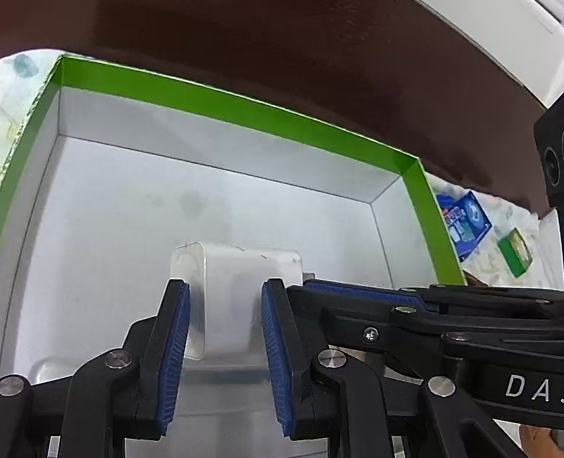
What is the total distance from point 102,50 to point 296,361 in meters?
0.241

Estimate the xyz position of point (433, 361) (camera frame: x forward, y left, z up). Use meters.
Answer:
(0.086, -0.041, -0.035)

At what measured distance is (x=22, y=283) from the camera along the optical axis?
15.6 cm

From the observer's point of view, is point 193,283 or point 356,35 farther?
point 356,35

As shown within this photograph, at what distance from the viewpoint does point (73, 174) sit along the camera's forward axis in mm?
202

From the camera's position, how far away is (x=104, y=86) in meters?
0.186

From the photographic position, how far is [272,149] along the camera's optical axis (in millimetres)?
255

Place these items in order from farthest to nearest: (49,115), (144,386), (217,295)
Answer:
(49,115) → (217,295) → (144,386)

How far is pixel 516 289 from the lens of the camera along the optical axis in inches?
5.70

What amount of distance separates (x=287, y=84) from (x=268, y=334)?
0.219 m

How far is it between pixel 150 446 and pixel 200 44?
0.827 feet

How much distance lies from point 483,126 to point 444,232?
17.1 cm

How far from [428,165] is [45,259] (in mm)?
374

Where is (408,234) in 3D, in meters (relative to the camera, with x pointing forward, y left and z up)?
(0.287, -0.104, -0.006)

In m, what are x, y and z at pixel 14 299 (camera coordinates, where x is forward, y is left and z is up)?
(0.150, 0.136, -0.041)

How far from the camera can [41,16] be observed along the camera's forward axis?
0.176m

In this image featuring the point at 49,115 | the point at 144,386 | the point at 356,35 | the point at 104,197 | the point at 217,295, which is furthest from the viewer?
the point at 356,35

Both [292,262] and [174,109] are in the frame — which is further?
[174,109]

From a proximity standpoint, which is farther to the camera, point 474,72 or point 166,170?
point 474,72

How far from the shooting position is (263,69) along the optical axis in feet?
0.835

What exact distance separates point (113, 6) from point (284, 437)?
28.9 cm

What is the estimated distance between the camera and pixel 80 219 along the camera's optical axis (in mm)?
192

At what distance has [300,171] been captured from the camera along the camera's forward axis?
278 millimetres
